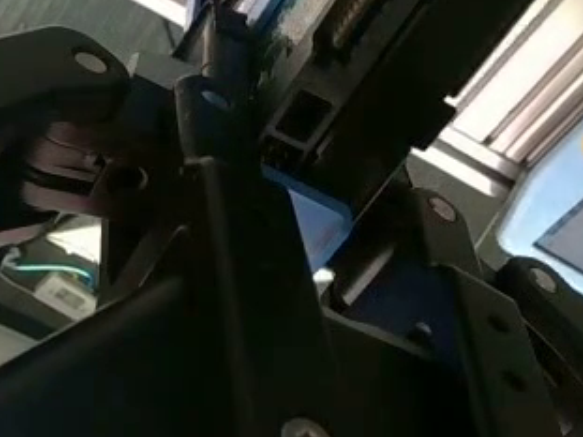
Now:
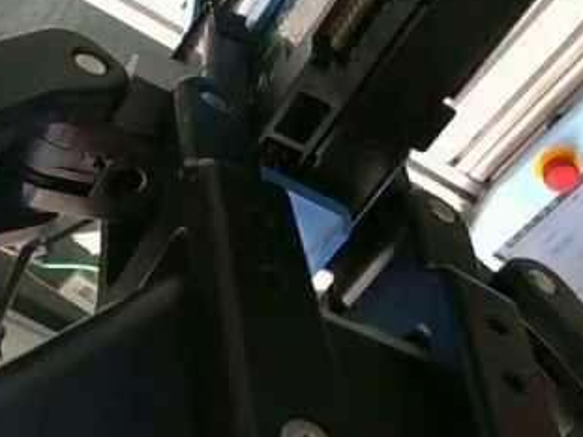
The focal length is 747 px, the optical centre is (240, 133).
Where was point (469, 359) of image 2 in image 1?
on the gripper
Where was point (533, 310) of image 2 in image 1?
on the gripper
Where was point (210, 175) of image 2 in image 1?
on the gripper
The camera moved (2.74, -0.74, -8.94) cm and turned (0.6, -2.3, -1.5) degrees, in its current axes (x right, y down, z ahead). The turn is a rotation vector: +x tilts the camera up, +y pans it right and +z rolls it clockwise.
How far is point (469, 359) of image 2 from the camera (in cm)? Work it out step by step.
Same point in image 1: it moves with the camera, so can't triangulate
Depth ≈ 8.8 cm
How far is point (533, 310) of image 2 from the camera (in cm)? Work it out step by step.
Same point in image 1: it moves with the camera, so can't triangulate
Depth ≈ 11.5 cm
